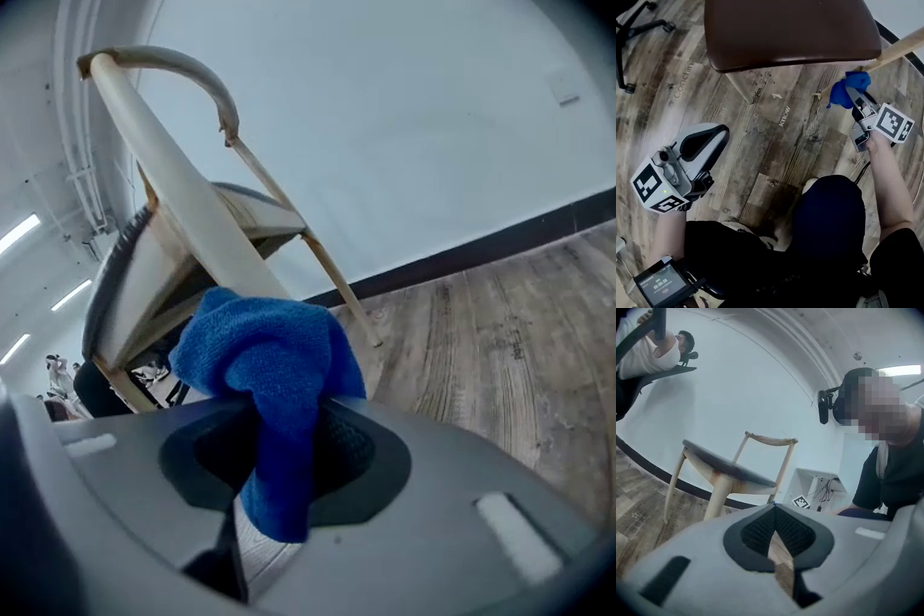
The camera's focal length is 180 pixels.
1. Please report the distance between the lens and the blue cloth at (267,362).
About 3.2 in.
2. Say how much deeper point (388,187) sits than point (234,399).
About 15.4 in.
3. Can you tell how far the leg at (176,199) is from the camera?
About 3.4 in.
